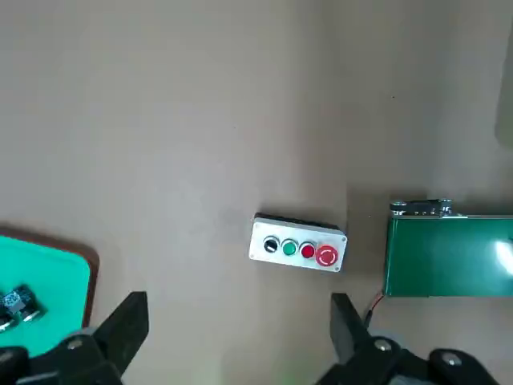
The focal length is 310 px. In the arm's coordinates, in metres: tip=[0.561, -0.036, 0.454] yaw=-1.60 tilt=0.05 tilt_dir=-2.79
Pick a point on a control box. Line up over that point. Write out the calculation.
Control box: pixel (297, 244)
Going straight down, the gripper lands at: (253, 183)
Offset right in the picture ≈ 0.079 m
Offset up in the picture ≈ -0.101 m
Picture right, in the arm's axes = (cos(yaw), sin(yaw)) = (cos(-1.60), sin(-1.60)) = (-0.029, -1.000)
Picture up, in the arm's axes = (-sin(yaw), cos(yaw)) = (1.000, -0.029)
Move = offset right × picture right + offset up × picture up = 0.079 × (-0.029, -1.000) + (-0.101) × (1.000, -0.029) = (-0.103, -0.076) m
New position = tip + move = (0.561, -0.036) + (-0.103, -0.076) = (0.458, -0.112) m
Distance to move = √((-0.103)² + (-0.076)²) = 0.128 m
Lined up before moving (within 0.02 m)? 0.128 ≥ 0.02, so no
